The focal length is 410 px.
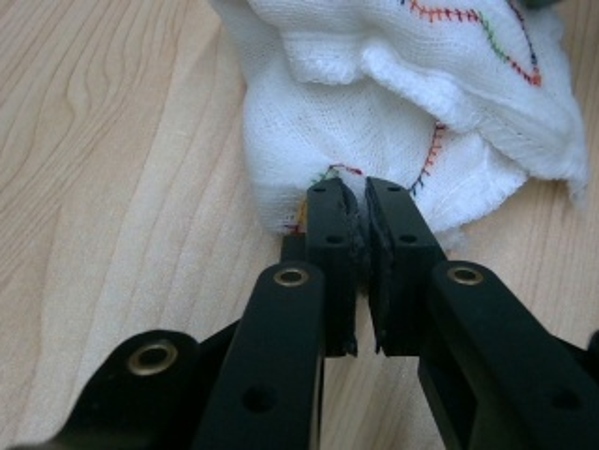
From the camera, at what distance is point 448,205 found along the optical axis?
103 mm

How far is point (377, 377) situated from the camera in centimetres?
11.0

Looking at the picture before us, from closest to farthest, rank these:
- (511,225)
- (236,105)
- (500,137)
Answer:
(500,137) → (511,225) → (236,105)

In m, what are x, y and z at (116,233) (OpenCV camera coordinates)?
(-0.057, 0.003, 0.131)

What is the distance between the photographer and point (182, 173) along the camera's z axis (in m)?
0.14

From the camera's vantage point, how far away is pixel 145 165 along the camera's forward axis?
0.14m

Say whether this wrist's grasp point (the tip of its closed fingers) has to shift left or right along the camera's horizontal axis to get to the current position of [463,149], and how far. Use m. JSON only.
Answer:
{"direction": "right", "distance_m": 0.024}

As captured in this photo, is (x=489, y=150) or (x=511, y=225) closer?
(x=489, y=150)

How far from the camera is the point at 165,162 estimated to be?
0.460 ft

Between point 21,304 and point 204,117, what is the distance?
82 mm

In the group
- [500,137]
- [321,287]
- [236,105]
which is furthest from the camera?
[236,105]

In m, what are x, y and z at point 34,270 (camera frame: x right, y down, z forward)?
(-0.081, 0.014, 0.129)

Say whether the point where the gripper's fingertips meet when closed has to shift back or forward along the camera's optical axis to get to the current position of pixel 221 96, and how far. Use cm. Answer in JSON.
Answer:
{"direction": "forward", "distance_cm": 3.7}

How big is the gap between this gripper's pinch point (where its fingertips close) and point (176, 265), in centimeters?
5.7

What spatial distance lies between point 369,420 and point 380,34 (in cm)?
9.5

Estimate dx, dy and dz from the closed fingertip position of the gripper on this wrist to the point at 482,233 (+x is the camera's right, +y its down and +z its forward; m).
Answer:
(0.039, -0.004, 0.011)

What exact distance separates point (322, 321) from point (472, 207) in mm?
58

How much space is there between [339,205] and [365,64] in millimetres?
31

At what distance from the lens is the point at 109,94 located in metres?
0.15

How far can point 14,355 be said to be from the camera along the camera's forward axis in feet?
0.39

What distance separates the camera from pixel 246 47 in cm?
10.4

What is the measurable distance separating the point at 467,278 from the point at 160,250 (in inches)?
3.65

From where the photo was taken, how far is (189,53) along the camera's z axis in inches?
6.20

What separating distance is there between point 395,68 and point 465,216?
4.2 centimetres

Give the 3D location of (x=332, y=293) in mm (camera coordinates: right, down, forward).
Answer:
(7, 14, 81)

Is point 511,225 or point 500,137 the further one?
point 511,225

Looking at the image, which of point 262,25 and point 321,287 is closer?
point 321,287
